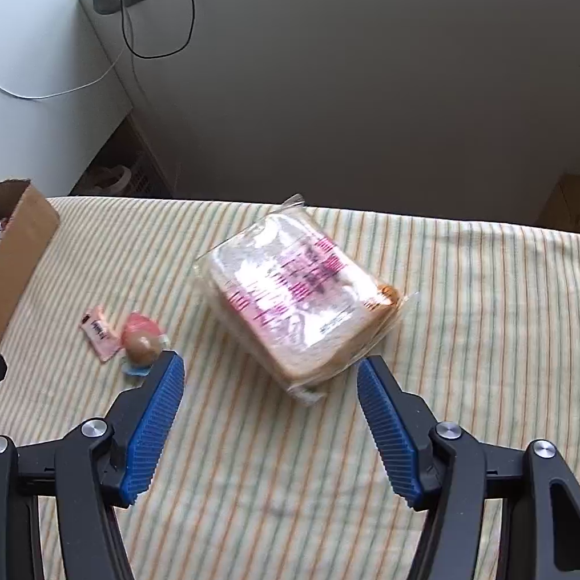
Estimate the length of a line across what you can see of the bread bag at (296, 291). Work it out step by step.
True size ~ 8.0 cm
Edge pixels: (242, 345), (340, 249)
Apparent size = sqrt((340 - 242)**2 + (345 - 249)**2) = 137 px
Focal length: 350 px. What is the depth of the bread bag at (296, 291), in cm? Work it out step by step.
Depth = focal length * true size / apparent size = 350 * 8.0 / 137 = 20.4 cm
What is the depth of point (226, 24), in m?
0.477
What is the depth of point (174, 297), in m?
0.256
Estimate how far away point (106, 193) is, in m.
0.730
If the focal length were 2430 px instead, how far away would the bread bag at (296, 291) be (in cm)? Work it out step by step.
Depth = focal length * true size / apparent size = 2430 * 8.0 / 137 = 141.9 cm
